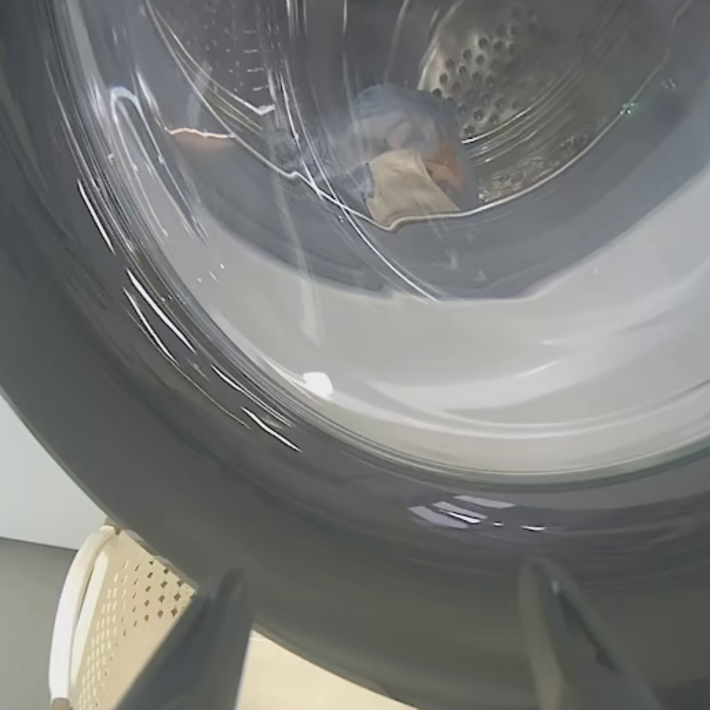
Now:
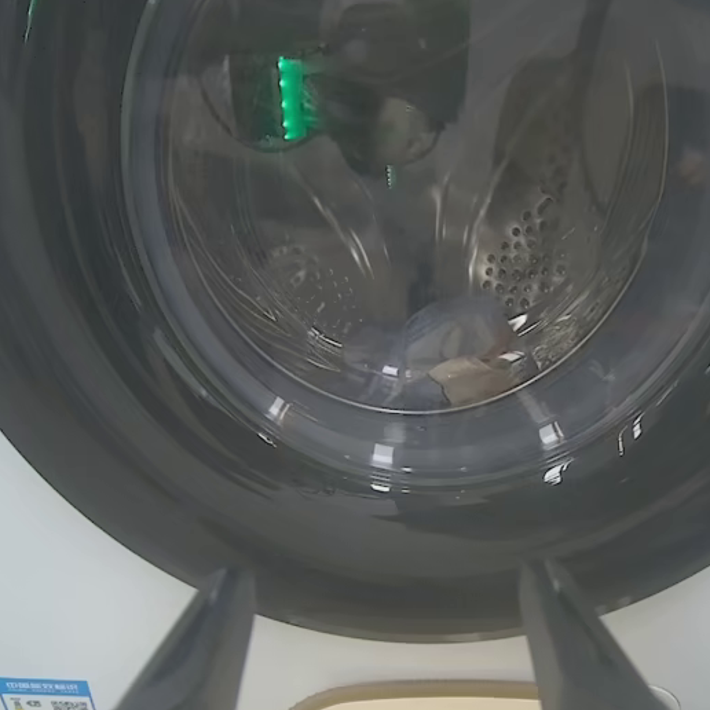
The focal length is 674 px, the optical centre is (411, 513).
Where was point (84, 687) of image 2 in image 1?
out of view
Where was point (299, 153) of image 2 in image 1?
out of view
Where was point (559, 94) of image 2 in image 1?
out of view
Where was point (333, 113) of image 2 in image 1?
out of view
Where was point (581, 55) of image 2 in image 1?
out of view
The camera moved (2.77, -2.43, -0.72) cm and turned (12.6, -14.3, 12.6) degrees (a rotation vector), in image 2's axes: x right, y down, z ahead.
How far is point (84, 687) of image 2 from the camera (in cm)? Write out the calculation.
Match in image 1: out of view, so can't triangulate
Depth ≈ 50.3 cm
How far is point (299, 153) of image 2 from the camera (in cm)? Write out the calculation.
Match in image 1: out of view, so can't triangulate
Depth ≈ 30.7 cm
